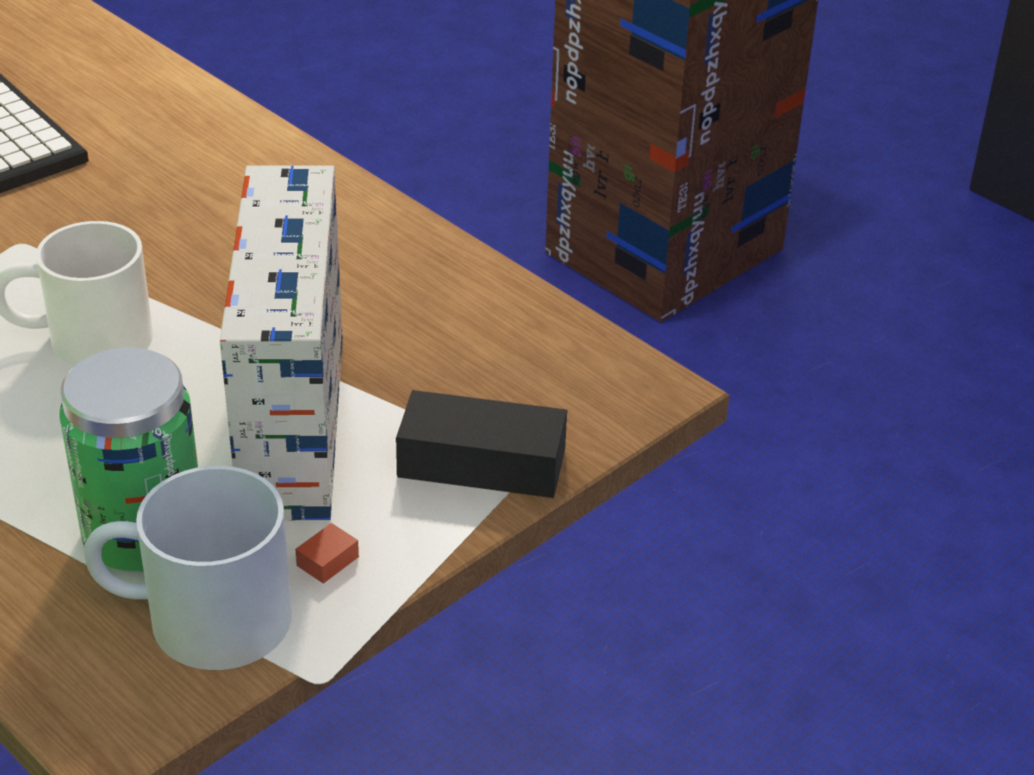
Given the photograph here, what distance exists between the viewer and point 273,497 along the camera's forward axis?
109.0cm

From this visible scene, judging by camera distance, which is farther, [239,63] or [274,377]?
[239,63]

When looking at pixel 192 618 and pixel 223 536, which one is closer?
pixel 192 618

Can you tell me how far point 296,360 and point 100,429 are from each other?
0.126 m

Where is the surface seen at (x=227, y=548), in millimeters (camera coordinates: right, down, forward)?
(-185, 103, 1147)

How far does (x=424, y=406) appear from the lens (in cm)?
123.7

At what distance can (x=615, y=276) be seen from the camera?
9.475ft

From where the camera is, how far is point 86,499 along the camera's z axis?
3.682 ft

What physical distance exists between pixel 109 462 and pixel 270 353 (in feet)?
0.386

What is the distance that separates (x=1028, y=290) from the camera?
2.951 m

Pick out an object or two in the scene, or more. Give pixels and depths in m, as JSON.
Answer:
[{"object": "block", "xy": [481, 443], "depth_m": 1.208}, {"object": "box", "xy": [285, 335], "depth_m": 1.106}]

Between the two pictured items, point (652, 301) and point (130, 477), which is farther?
point (652, 301)

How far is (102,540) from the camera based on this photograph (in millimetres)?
1082

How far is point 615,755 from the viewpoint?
7.165 feet

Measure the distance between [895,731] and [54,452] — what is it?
1.311m

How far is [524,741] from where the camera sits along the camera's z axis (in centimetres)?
219.7

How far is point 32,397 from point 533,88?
2242 millimetres

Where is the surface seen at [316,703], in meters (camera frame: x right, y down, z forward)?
(-0.249, 0.392, 2.237)
